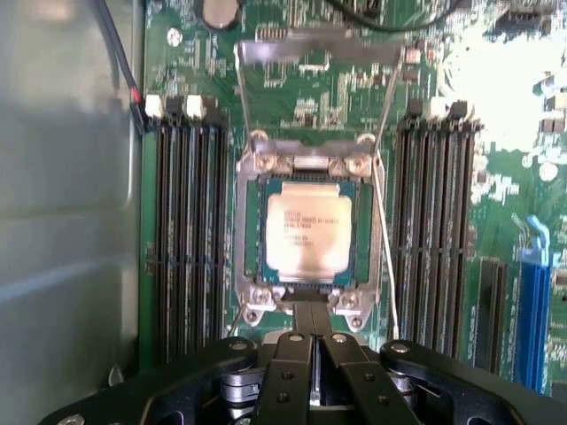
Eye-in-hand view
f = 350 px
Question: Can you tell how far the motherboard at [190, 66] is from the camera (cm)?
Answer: 18.5 centimeters

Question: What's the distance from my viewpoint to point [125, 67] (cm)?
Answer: 16.7 centimeters

